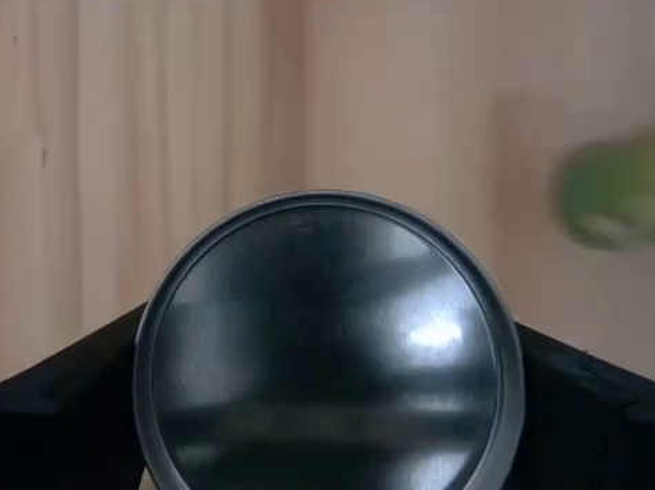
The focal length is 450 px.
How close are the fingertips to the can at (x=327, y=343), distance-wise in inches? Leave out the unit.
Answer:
1.0
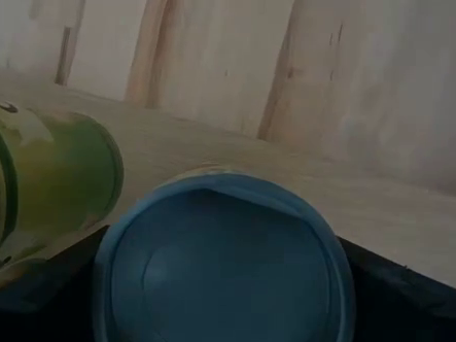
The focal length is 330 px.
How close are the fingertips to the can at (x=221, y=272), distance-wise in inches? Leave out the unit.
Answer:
0.8
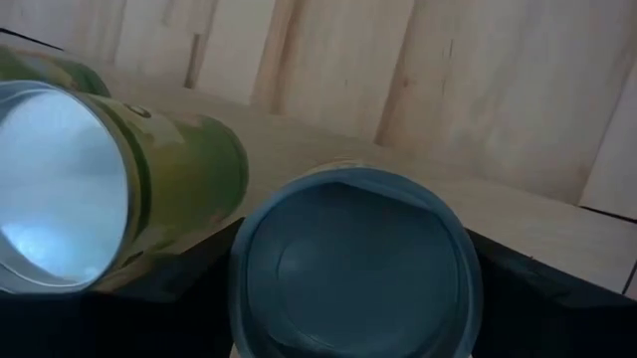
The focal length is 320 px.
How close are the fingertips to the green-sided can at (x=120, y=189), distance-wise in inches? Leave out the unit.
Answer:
2.9
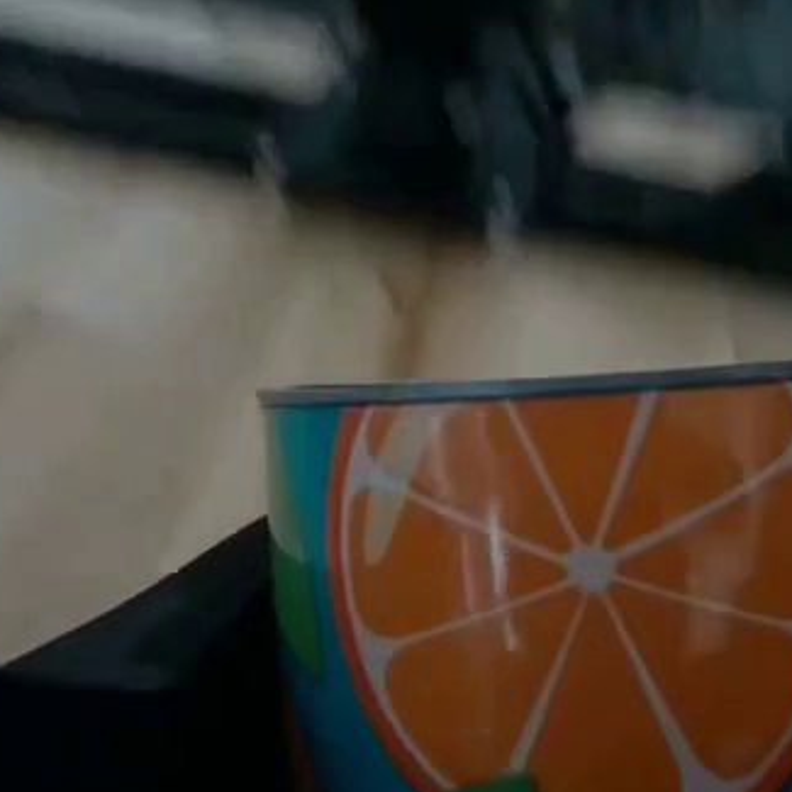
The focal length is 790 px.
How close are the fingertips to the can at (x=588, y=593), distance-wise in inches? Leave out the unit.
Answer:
2.1
